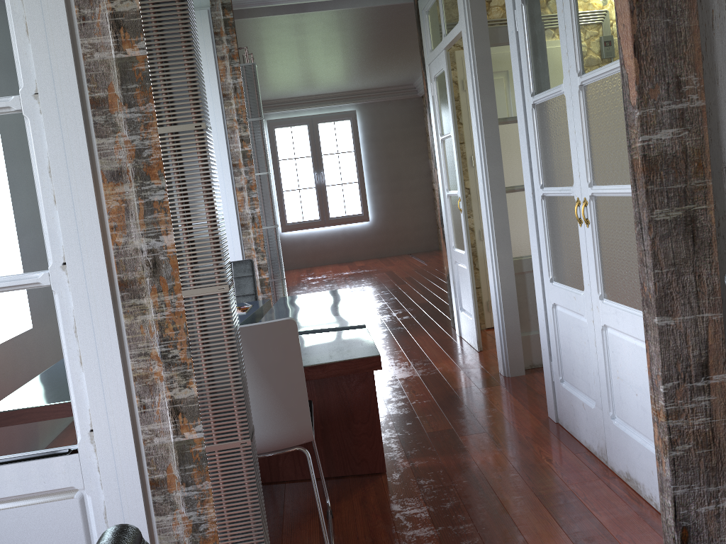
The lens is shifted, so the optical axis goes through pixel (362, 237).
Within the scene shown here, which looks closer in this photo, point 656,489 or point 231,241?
point 656,489

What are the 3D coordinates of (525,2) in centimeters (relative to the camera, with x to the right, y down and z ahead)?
(75, -109, 290)

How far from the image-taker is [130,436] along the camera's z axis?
1581mm

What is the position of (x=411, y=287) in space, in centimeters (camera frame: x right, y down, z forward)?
(60, 63, 771)

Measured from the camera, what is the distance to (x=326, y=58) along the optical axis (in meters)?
8.08

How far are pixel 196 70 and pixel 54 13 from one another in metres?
0.36

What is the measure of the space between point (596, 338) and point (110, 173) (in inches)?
77.9

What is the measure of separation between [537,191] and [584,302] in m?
0.63

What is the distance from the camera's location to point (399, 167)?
37.2ft

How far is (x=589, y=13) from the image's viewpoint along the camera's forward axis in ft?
7.59

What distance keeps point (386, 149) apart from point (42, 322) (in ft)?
32.7

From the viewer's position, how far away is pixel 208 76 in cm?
455

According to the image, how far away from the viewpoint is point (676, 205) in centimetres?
157

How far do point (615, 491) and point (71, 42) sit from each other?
2414 mm

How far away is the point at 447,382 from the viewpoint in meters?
4.00

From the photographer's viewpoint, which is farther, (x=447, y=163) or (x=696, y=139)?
(x=447, y=163)

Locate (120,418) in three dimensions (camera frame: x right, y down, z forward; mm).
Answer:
(-609, 457, 1575)

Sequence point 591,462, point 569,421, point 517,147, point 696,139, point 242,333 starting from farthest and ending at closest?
point 517,147 → point 569,421 → point 591,462 → point 242,333 → point 696,139

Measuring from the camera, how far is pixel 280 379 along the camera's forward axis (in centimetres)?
199

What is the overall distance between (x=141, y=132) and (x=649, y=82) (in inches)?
49.2

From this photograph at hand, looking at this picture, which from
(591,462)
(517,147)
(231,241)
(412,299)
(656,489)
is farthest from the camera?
(412,299)

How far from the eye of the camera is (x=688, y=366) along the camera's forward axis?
1.60m

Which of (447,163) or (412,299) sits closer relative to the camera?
(447,163)
